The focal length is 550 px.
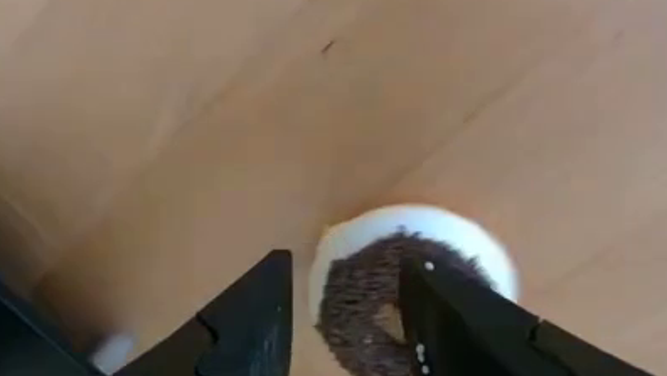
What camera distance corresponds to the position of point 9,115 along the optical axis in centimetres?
11.7

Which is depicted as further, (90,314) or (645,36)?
(90,314)

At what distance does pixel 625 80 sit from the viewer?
11.5 cm

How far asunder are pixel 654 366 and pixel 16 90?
16.2 cm

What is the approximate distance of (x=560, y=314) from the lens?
0.433ft

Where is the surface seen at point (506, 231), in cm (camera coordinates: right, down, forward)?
(3.8, 1.0, 12.5)

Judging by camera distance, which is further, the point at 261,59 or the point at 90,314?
the point at 90,314

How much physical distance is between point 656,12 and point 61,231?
5.41 inches

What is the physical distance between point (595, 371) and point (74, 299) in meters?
0.119

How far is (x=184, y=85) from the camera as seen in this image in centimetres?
11.4

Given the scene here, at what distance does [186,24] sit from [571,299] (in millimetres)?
105

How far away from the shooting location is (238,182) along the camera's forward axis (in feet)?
0.396

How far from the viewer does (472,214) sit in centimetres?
12.4

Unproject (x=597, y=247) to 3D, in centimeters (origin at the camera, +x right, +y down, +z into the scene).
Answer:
(5.8, 1.3, 12.6)

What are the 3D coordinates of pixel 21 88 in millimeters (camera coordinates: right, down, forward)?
(-70, -22, 115)

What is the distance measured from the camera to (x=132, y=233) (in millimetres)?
126

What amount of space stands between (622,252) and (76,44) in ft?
0.420

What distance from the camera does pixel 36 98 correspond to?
0.116 metres

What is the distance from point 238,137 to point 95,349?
7.2cm

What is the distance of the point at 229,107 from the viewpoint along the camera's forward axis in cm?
11.5
